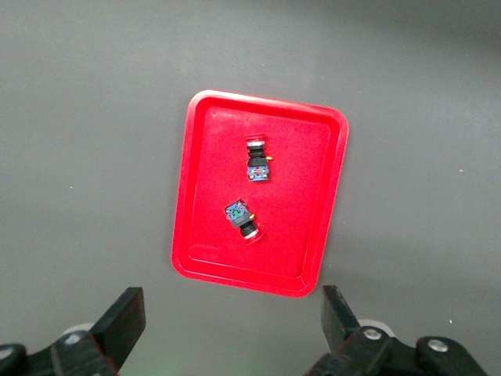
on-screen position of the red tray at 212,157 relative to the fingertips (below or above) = Above.
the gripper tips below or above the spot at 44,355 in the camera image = Above.
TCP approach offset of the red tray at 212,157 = 38 centimetres.
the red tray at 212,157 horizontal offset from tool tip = 6 centimetres to the left.
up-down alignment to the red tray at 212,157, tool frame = 9 centimetres up.
